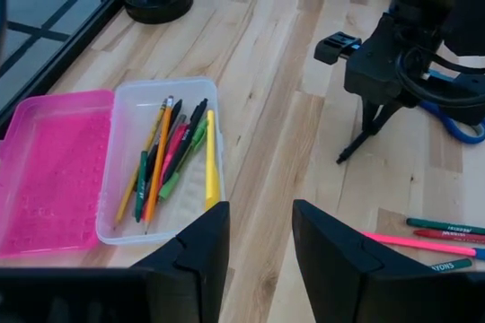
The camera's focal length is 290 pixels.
Q1. Report the distance the red crayon lies ahead of the fingertips along the gripper's heading. Round it.
A1. 17 cm

Q2. lateral delta fingertips to the yellow pencil at column 161, row 110
Round it.
A2. Left 11 cm

Q3. how far sideways is the red crayon from the tool tip
Round it.
A3. Right 20 cm

Q4. is the yellow highlighter at column 213, row 180 on the gripper's right side
Return a boolean.
A4. False

